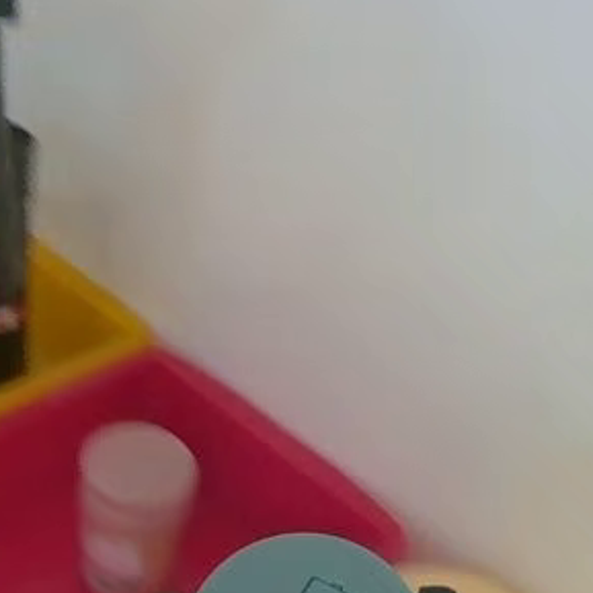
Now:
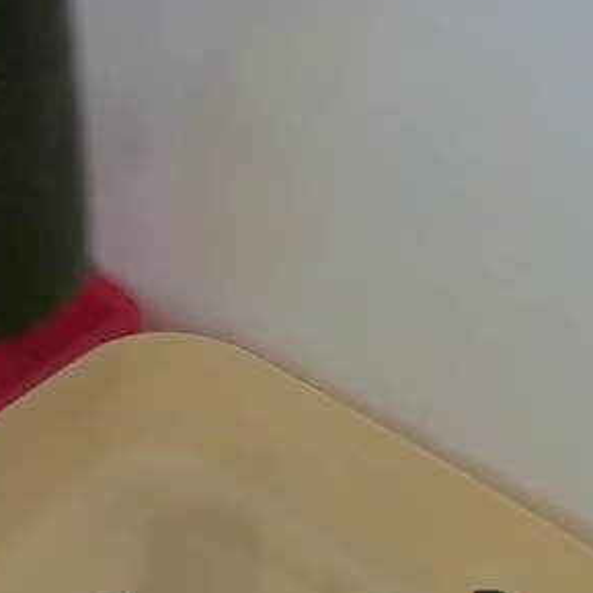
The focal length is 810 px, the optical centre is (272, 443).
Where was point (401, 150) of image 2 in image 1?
out of view
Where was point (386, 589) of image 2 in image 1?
out of view
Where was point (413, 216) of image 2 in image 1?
out of view
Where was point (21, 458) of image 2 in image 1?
out of view
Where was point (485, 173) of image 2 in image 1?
out of view
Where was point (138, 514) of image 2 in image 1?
out of view
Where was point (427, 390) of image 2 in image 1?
out of view
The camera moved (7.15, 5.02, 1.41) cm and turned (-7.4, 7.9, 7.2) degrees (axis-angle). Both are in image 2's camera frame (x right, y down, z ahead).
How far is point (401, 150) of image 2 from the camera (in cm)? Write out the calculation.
Same point in image 1: out of view, so can't triangulate
Estimated depth ≈ 28.4 cm
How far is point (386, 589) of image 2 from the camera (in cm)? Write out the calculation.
Same point in image 1: out of view, so can't triangulate
Estimated depth ≈ 37.1 cm
